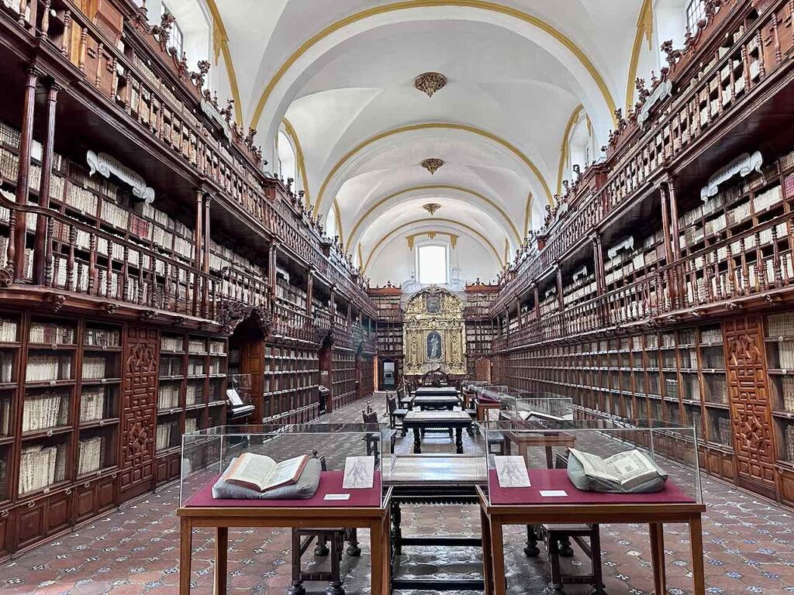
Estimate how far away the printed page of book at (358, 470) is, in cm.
276.8
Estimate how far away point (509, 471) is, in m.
2.695
